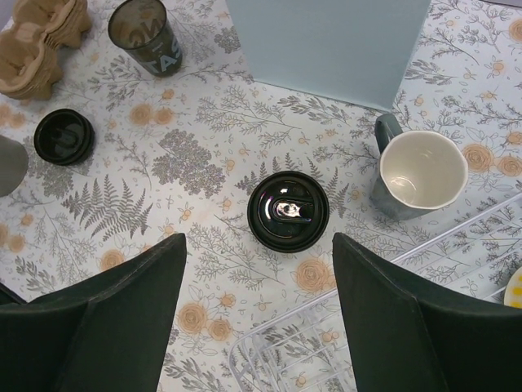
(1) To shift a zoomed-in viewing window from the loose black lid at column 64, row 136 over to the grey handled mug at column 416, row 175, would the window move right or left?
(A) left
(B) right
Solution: (B)
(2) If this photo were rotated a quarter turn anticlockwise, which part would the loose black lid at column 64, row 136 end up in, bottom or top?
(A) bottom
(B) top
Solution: (A)
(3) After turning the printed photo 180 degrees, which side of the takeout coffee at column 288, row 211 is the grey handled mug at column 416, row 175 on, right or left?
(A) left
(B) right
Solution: (A)
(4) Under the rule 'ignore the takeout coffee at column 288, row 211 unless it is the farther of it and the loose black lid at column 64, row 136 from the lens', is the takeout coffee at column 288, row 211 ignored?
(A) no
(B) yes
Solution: (B)
